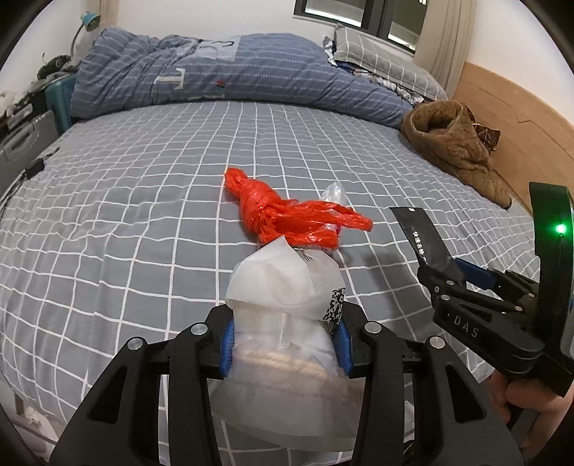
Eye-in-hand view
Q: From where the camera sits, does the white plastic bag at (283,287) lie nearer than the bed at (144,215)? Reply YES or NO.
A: YES.
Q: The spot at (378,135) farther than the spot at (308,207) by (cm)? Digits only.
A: 46.6
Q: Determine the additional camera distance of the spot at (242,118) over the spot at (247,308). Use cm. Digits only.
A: 49.7
